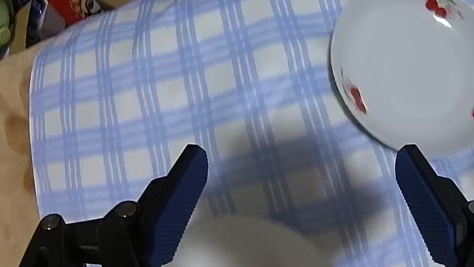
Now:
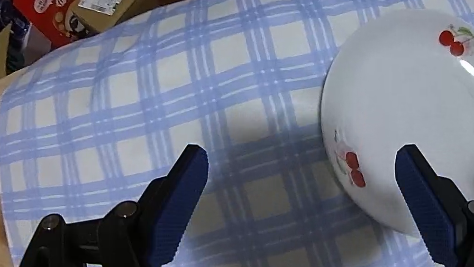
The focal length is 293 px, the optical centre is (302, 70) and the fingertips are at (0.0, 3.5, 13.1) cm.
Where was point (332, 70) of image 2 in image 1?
[338, 25]
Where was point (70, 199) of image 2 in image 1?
[107, 141]
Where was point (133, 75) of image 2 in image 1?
[172, 28]
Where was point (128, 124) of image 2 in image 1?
[167, 67]
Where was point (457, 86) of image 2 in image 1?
[441, 43]
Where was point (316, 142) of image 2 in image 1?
[326, 77]
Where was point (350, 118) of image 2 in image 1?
[352, 59]
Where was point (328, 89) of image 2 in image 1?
[335, 39]
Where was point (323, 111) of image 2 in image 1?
[332, 55]
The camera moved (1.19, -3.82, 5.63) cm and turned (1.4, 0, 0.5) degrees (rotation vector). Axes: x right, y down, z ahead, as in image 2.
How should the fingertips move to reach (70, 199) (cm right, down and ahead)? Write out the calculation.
Same point in image 1: (107, 141)
Lens distortion: too large to triangulate
Estimated depth ≈ 17.4 cm
Right of the camera ≈ -20.0 cm
Down from the camera ≈ 11.1 cm
From the fingertips = (right, down, depth) - fingertips = (-20.0, 11.1, 17.4) - (0.0, 3.5, 13.1) = (-20.0, 7.6, 4.3) cm
If I closed now, would that point be between the fingertips? no
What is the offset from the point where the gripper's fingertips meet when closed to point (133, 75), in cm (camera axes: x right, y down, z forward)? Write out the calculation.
Same point in image 1: (172, 28)
Lens distortion: too large to triangulate
Estimated depth ≈ 22.0 cm
Right of the camera ≈ -14.5 cm
Down from the camera ≈ 0.4 cm
From the fingertips = (right, down, depth) - fingertips = (-14.5, 0.4, 22.0) - (0.0, 3.5, 13.1) = (-14.5, -3.1, 8.9) cm
If I closed now, would that point be between the fingertips? no
